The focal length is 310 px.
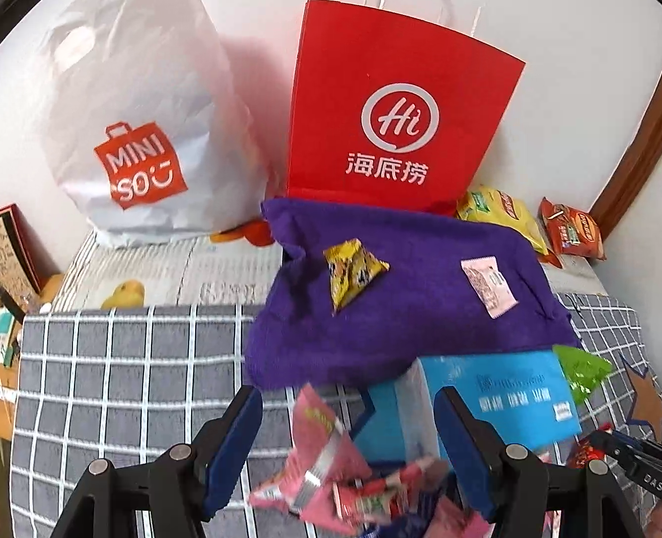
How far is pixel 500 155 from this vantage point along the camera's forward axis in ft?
1.449

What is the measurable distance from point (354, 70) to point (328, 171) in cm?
12.3

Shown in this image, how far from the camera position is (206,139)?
0.250 meters

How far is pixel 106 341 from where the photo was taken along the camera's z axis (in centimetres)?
22.1

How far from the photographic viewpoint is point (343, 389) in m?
0.237

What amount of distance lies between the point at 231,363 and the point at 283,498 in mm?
118

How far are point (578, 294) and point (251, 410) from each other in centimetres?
50.6

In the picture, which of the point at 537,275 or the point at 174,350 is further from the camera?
the point at 537,275

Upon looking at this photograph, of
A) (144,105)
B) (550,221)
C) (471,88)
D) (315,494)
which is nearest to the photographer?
(315,494)

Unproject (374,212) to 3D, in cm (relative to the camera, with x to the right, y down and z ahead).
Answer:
(5.2, -7.0, 37.0)

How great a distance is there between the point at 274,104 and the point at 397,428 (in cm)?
39.8

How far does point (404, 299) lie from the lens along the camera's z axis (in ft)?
1.030

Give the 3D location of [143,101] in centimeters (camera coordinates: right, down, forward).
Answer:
(-16.1, -15.1, 19.9)

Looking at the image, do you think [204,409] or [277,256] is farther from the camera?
[277,256]

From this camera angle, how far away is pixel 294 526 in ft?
0.511

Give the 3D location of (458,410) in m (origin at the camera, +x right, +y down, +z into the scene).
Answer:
(0.041, 0.044, 0.084)

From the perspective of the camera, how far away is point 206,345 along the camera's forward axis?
0.797 ft

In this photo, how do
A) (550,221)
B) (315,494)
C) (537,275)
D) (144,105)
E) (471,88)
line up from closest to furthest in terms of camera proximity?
(315,494) < (144,105) < (471,88) < (537,275) < (550,221)

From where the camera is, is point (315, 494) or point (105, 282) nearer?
point (315, 494)

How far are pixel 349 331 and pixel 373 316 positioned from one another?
32 millimetres

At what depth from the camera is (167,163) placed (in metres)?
0.257

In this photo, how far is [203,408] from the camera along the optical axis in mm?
206

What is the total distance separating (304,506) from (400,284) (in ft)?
0.795
